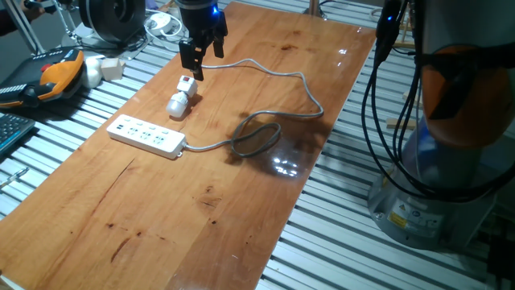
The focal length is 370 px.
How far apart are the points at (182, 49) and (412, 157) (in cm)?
48.5
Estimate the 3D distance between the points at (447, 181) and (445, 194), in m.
0.025
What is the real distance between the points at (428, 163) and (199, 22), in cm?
49.8
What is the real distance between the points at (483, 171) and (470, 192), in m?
0.043
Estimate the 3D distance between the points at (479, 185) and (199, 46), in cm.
59.1
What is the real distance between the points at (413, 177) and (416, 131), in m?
0.086
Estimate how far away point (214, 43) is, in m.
0.838
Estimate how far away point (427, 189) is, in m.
0.664
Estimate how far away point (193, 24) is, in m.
0.717
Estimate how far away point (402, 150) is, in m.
0.703
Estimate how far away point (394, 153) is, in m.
0.730
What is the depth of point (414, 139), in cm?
68.7
